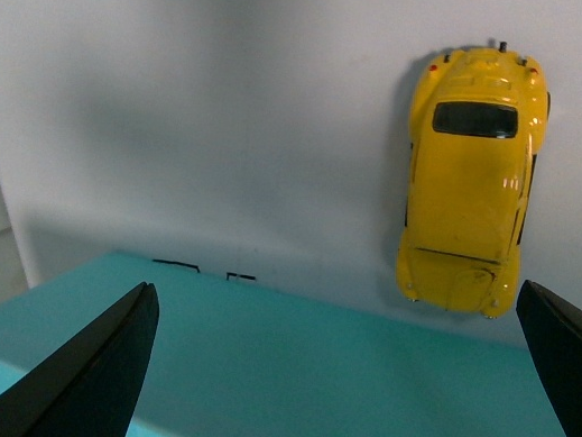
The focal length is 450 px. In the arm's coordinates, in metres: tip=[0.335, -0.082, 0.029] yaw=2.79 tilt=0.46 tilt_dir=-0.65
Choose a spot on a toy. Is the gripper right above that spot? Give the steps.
Toy: at (481, 103)
Spot straight below the gripper: (399, 183)
Gap right in the picture: about 0.022 m
Gap up in the picture: about 0.032 m
Picture right, in the arm's axes = (cos(yaw), sin(yaw)) = (cos(2.79), sin(2.79)) = (-0.939, 0.344)
Picture up, in the arm's axes = (-sin(yaw), cos(yaw)) = (-0.344, -0.939)
Move = gap right * picture right + gap up * picture up = 0.022 * (-0.939, 0.344) + 0.032 * (-0.344, -0.939) = (-0.032, -0.022) m
New position = tip + move = (0.335, -0.082) + (-0.032, -0.022) = (0.303, -0.104) m
Distance to move = sqrt((-0.032)^2 + (-0.022)^2) = 0.039 m
Lined up (within 0.02 m)? 0.039 >= 0.02, so no
